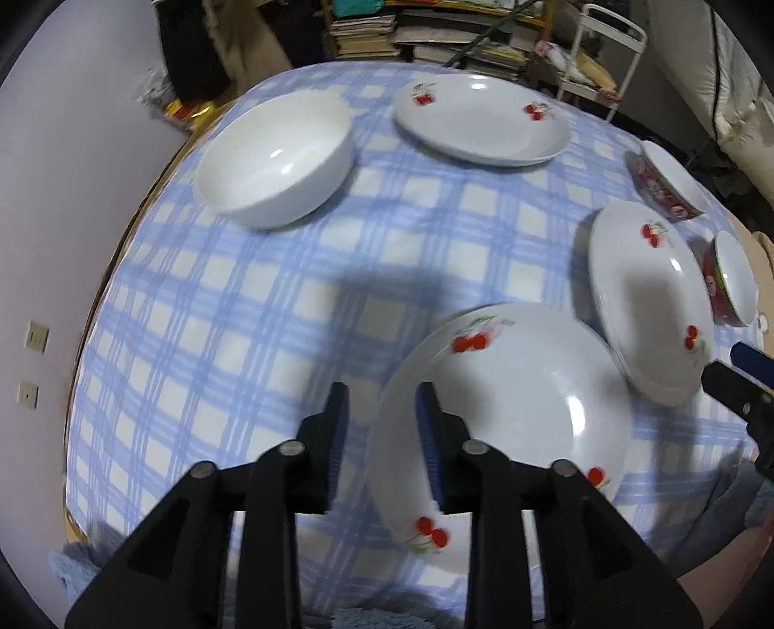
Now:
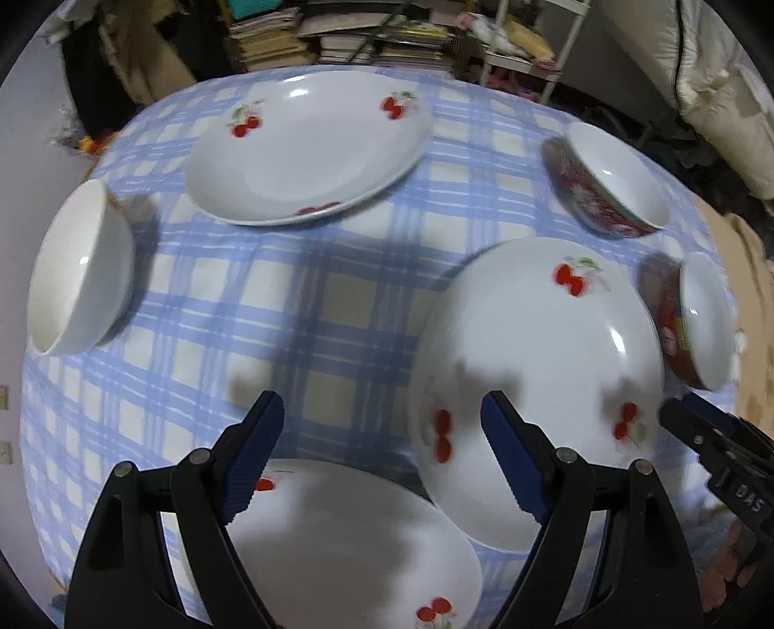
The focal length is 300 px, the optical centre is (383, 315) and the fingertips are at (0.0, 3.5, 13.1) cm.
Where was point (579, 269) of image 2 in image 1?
[655, 229]
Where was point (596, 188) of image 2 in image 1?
[663, 181]
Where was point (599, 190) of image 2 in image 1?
[664, 183]
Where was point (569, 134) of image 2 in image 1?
[644, 147]
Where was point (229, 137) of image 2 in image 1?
[413, 103]
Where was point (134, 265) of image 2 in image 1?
[349, 172]
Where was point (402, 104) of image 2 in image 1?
[541, 111]
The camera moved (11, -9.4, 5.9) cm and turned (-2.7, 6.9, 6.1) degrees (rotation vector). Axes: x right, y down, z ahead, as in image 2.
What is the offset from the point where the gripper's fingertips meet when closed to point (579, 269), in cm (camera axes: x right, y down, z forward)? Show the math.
Match in image 1: (655, 229)
Lens distortion: too large to triangulate
Depth by eye ≈ 16.5 cm
Right of the camera ≈ 12.9 cm
Down from the camera ≈ -3.0 cm
Offset = (right, down, depth) - fingertips = (12.9, -3.0, 16.5) - (0.0, 3.5, 13.1) = (12.9, -6.5, 3.4) cm
If I closed now, would that point be between the fingertips? no
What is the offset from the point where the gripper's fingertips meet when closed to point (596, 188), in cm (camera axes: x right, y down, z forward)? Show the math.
Match in image 1: (663, 181)
Lens distortion: too large to triangulate
Depth by eye ≈ 14.9 cm
Right of the camera ≈ 14.3 cm
Down from the camera ≈ -8.5 cm
Offset = (right, down, depth) - fingertips = (14.3, -8.5, 14.9) - (0.0, 3.5, 13.1) = (14.3, -12.0, 1.8) cm
If I closed now, would that point be between the fingertips? no
